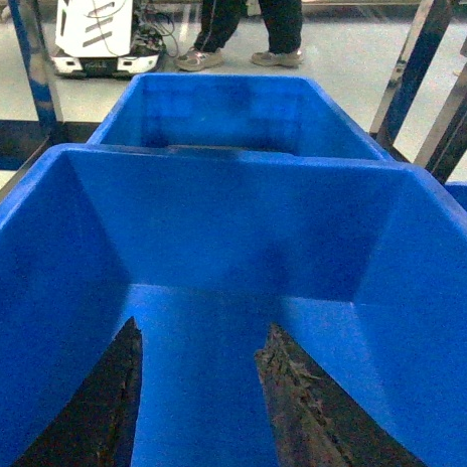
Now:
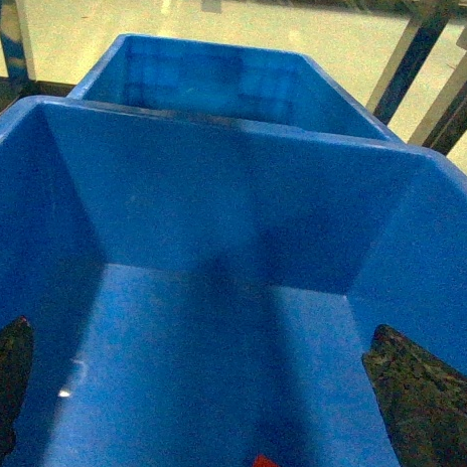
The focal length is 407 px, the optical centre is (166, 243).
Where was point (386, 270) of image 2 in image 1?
[384, 277]
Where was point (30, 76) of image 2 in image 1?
[58, 118]
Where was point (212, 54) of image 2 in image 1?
[222, 85]
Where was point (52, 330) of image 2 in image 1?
[85, 344]
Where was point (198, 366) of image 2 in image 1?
[214, 372]
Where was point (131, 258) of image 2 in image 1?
[152, 278]
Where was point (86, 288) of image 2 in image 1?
[113, 306]
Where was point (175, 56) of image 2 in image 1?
[188, 90]
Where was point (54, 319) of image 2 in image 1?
[86, 335]
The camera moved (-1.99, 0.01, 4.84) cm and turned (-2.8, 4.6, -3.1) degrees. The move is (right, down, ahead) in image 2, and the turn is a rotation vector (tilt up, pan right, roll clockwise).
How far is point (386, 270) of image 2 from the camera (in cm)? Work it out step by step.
Match in image 1: (384, 277)
Lens distortion: small
Without the rotation = (384, 277) rotated by (2.8, -4.6, 3.1) degrees = (341, 267)
Disparity in x = 341 - 386 = -45 px
Pixels from centre = 341 - 166 = 175 px
Depth = (focal length · move right - pixels from centre · move ahead) / disparity = (407 · (-1.99) - 175 · 4.84) / (-45) = (-809.93 - 847) / (-45) = -1656.93 / (-45) = 36.8 cm
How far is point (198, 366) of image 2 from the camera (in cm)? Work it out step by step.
Match in image 1: (214, 372)
Lens distortion: small
Without the rotation = (214, 372) rotated by (2.8, -4.6, 3.1) degrees = (174, 351)
Disparity in x = 174 - 198 = -24 px
Pixels from centre = 174 - 166 = 8 px
Depth = (focal length · move right - pixels from centre · move ahead) / disparity = (407 · (-1.99) - 8 · 4.84) / (-24) = (-809.93 - 38.72) / (-24) = -848.65 / (-24) = 35.4 cm
